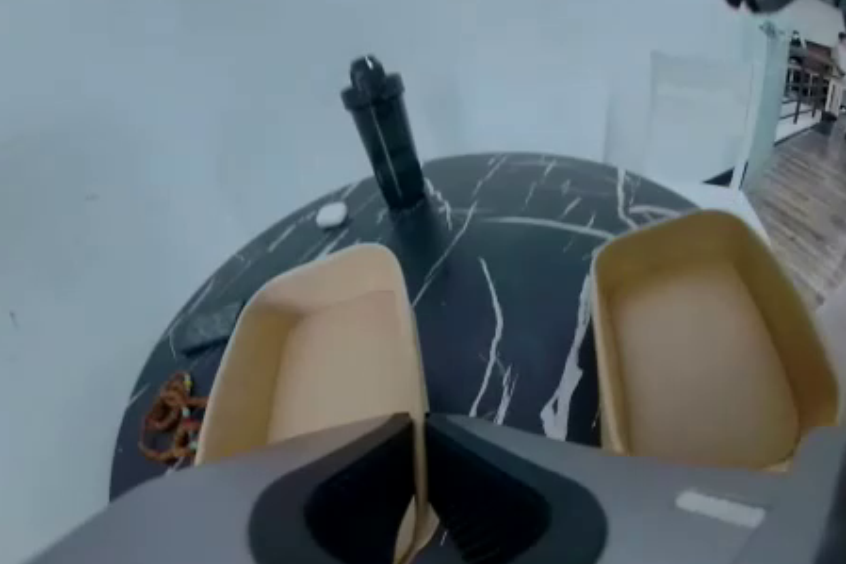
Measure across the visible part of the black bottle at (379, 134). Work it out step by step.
True size: about 7.5 cm
Endpoints: (360, 139), (410, 127)
Apparent size = sqrt((410 - 360)^2 + (139 - 127)^2) = 51 px
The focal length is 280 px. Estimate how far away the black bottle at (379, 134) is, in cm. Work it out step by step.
Depth = focal length * true size / apparent size = 280 * 7.5 / 51 = 41.2 cm
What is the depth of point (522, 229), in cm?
33.1
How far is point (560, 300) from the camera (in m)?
0.24
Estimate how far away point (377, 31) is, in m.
0.57
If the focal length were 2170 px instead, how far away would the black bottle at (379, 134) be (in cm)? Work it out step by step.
Depth = focal length * true size / apparent size = 2170 * 7.5 / 51 = 319.1 cm
